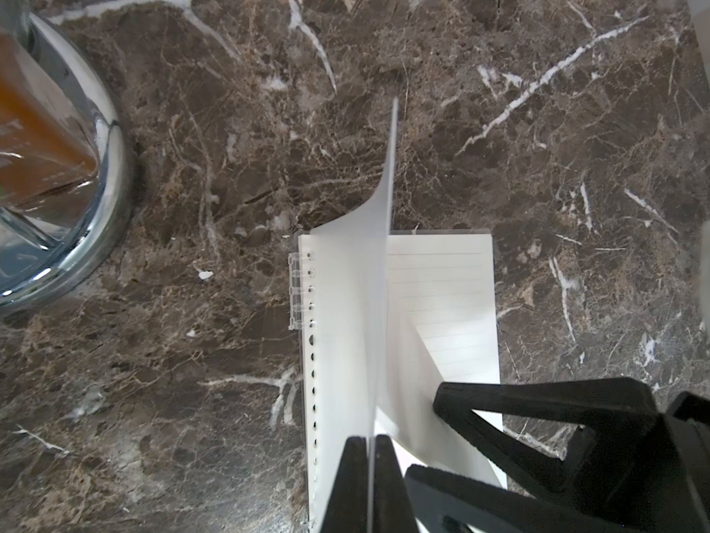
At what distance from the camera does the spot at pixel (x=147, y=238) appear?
Maybe 18.4 centimeters.
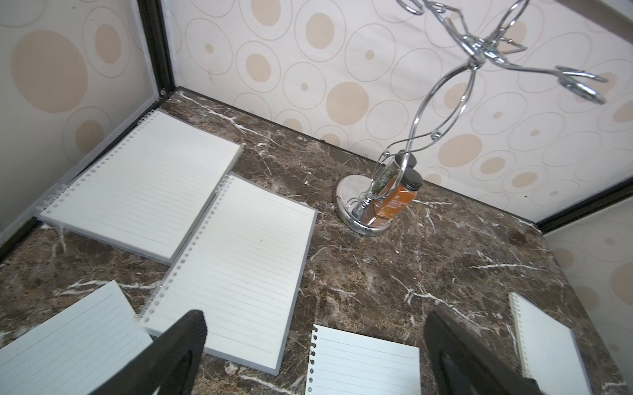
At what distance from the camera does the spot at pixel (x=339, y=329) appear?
Maybe 34.6 centimeters.
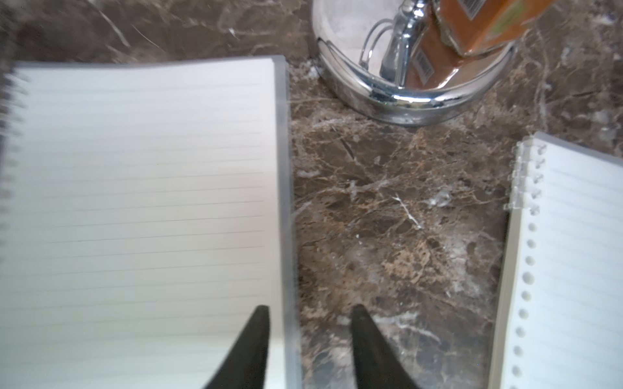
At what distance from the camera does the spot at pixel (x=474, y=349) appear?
Maybe 12.6 centimeters.
